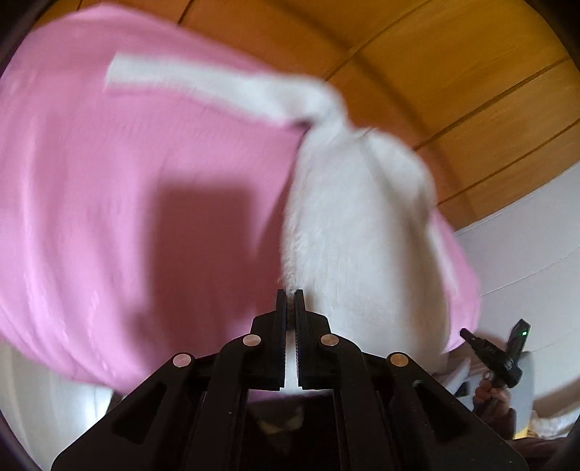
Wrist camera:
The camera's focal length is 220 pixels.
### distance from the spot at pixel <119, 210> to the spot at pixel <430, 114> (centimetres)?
distance from the spot at pixel <119, 210> to the spot at pixel <430, 114> is roughly 76.0 cm

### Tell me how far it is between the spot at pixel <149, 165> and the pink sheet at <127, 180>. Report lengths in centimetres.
The Euclidean distance from the spot at pixel <149, 165> to the pink sheet at <127, 180> measures 2.3 cm.

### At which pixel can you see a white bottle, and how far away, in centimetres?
I can't tell, because I don't see any white bottle.

